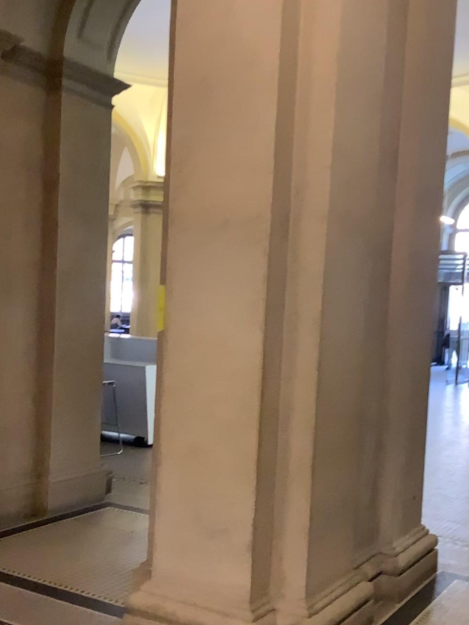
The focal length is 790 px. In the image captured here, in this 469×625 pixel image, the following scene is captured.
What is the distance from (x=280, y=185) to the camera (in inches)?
136

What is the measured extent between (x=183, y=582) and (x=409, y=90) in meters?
2.79

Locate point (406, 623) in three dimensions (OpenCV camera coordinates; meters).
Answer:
(0.88, 1.59, 3.91)

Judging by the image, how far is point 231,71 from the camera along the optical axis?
343 cm

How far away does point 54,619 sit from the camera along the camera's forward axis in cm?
378

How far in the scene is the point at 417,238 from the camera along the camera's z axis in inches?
173

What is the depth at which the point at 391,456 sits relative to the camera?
14.1 ft

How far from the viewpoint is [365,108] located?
3.60m

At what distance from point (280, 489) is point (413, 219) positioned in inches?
70.5

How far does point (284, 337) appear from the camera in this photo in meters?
3.44

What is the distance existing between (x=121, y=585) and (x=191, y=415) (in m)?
1.30

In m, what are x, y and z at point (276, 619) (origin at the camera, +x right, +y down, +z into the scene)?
(0.18, 1.33, 3.34)

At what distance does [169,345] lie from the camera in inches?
141

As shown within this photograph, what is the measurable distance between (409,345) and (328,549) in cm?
131

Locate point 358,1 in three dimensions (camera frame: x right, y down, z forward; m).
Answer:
(0.54, -1.37, 3.52)

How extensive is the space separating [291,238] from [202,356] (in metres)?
0.65

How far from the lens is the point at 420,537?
4.56 m

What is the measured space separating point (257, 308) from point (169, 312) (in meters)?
0.46
